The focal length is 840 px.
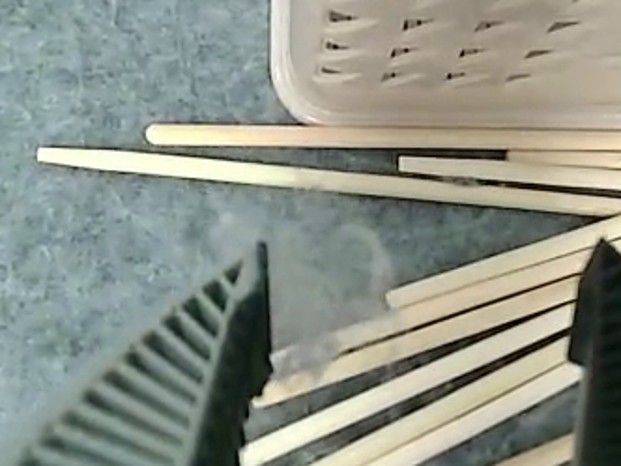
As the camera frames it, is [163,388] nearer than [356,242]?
Yes

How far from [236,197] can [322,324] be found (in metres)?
0.038

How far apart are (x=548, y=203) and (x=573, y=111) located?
0.080 ft

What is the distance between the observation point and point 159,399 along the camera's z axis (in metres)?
0.101

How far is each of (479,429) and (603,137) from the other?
0.259 ft

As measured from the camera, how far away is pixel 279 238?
0.691ft

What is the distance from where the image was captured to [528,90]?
7.94 inches

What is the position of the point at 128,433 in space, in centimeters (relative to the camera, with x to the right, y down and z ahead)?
(-2.0, 2.2, 9.6)

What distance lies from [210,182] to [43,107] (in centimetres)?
4.6

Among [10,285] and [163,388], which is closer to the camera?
[163,388]

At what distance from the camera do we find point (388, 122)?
213 mm

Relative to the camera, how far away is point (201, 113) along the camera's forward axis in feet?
0.706

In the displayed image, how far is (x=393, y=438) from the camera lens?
0.195 meters

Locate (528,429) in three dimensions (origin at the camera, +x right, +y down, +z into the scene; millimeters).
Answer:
(51, 46, 200)

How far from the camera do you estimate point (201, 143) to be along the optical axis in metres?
0.214

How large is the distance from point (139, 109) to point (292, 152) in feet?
0.133

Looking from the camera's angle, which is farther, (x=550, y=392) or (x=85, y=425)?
(x=550, y=392)

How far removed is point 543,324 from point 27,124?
13.7cm

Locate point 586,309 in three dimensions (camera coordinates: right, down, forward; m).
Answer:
(0.039, 0.011, 0.118)

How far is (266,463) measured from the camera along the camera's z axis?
20.1 centimetres

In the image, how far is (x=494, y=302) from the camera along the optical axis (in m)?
0.202
